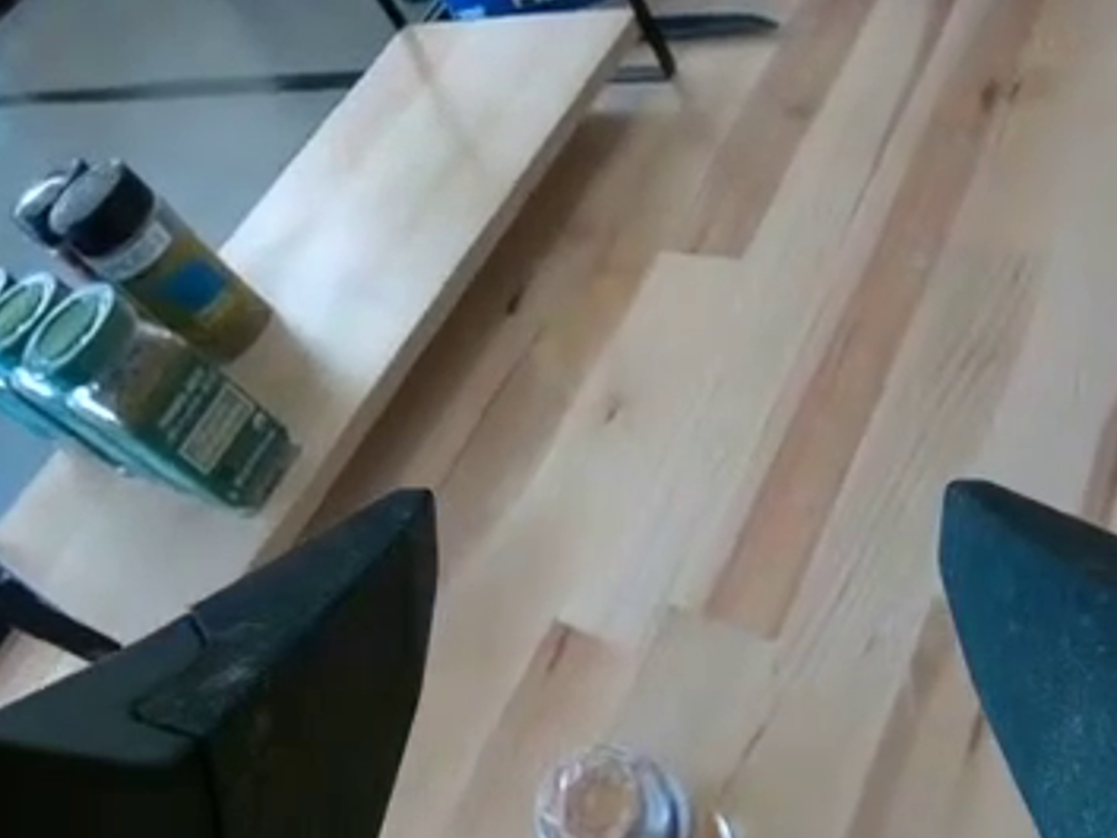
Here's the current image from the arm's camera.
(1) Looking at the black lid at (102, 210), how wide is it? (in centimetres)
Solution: 4.1 centimetres
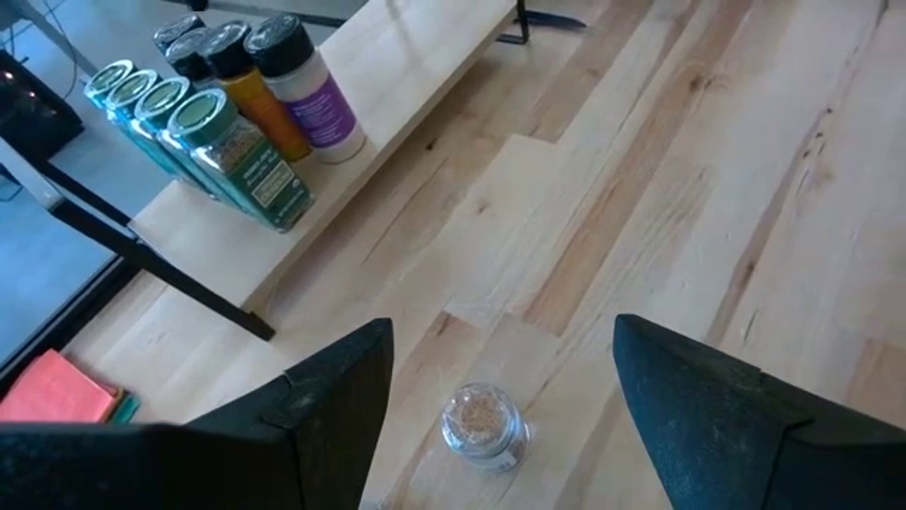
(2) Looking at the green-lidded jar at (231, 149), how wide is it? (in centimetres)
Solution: 4.1 centimetres
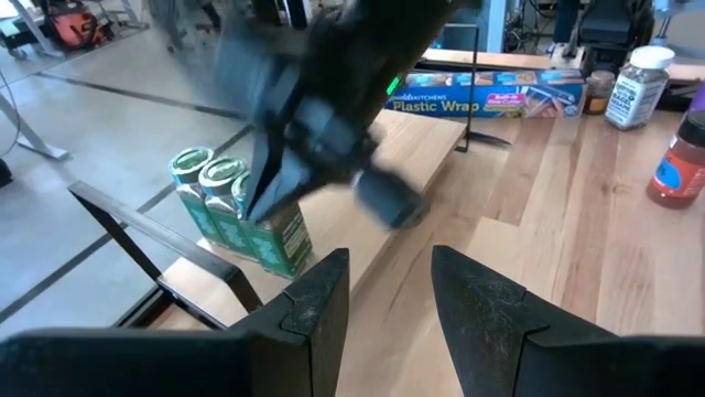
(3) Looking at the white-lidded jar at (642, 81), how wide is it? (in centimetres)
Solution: 5.8 centimetres
